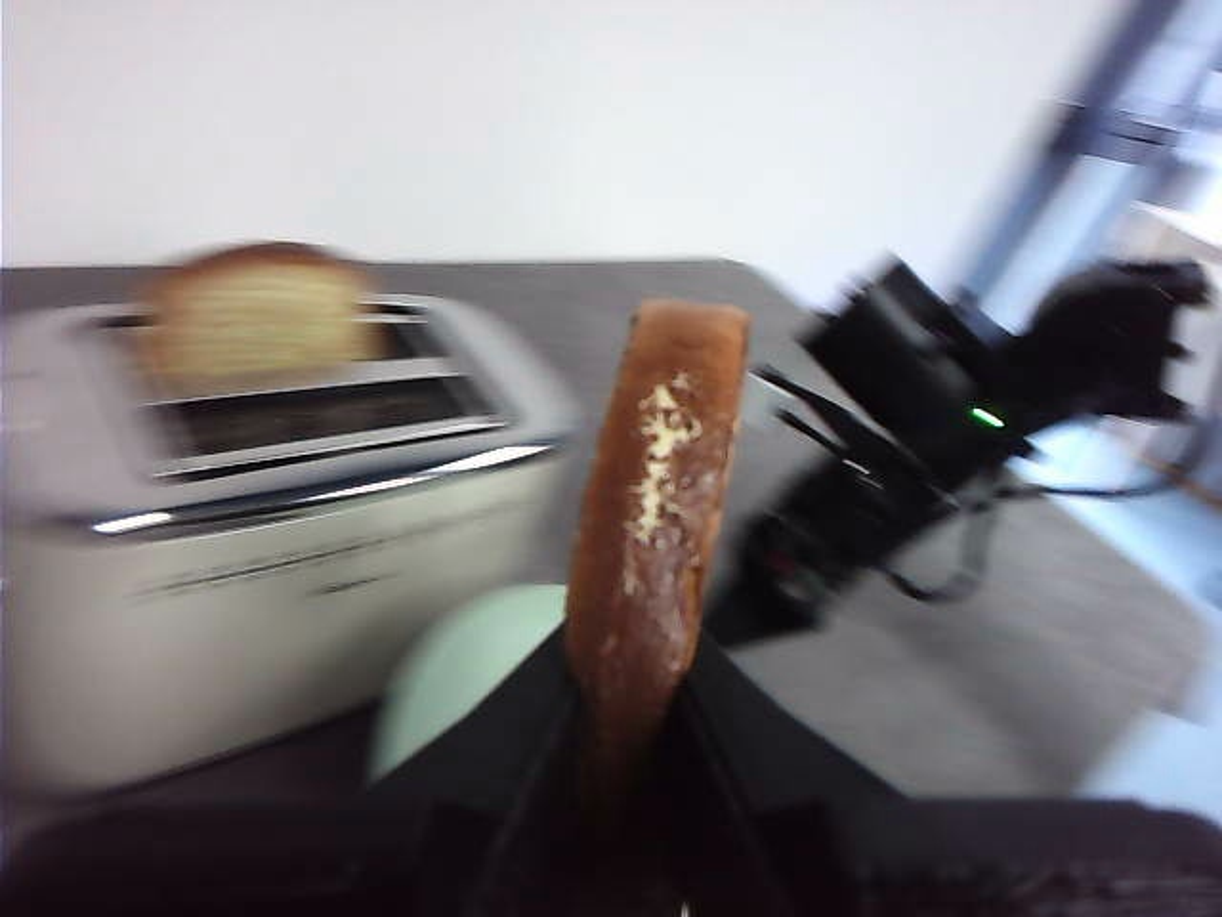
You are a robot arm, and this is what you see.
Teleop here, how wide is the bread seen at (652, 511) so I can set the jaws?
1.5 cm
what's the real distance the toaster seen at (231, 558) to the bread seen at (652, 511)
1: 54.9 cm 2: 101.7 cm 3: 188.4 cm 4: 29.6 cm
4
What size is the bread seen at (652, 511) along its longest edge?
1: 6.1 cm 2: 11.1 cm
1
